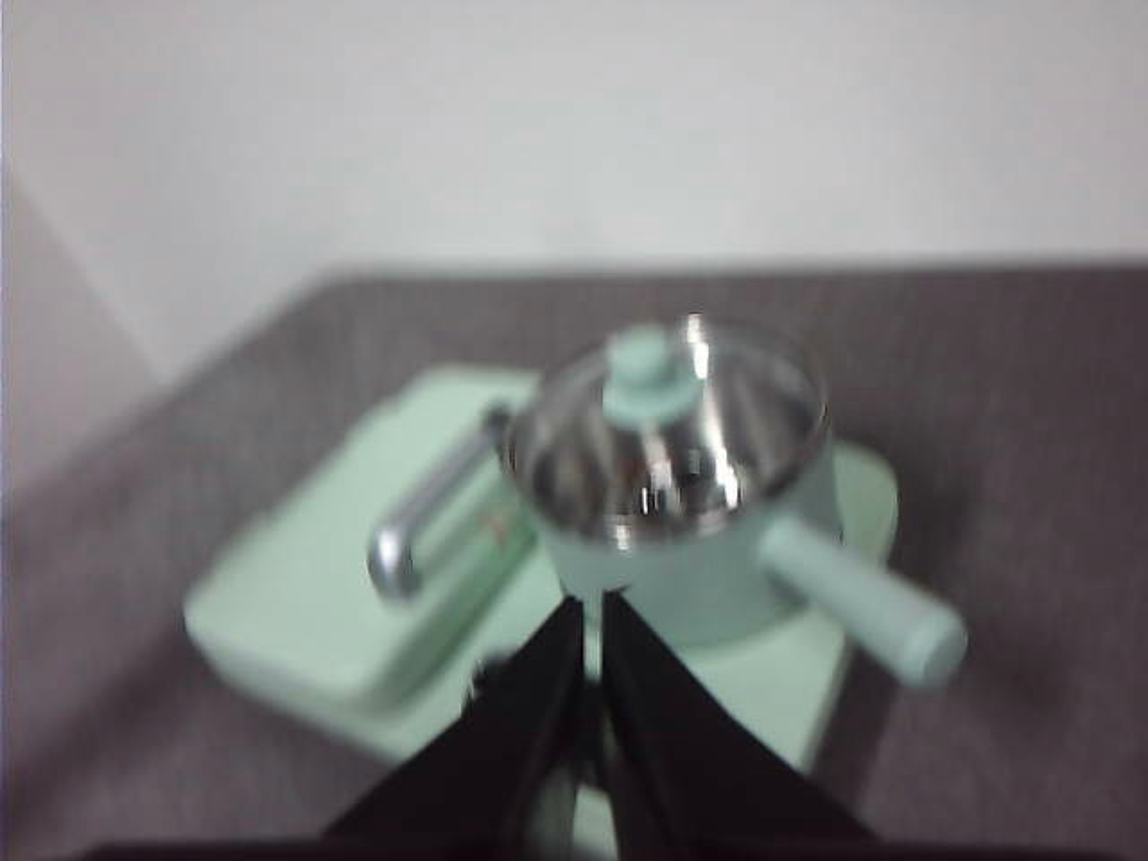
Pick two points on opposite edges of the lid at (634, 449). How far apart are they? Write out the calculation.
Actual size ≈ 15.2 cm
Edge pixels: (533, 508), (803, 352)
Size in the image = √((803 − 533)² + (508 − 352)²) = 312 px
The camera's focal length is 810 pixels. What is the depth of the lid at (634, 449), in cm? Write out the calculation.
Depth = focal length × actual size / size in the image = 810 × 15.2 / 312 = 39.5 cm
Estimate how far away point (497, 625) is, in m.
0.44
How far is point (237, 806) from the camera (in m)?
0.46
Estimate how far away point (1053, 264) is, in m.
0.66
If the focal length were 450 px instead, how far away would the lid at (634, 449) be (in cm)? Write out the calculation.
Depth = focal length × actual size / size in the image = 450 × 15.2 / 312 = 21.9 cm
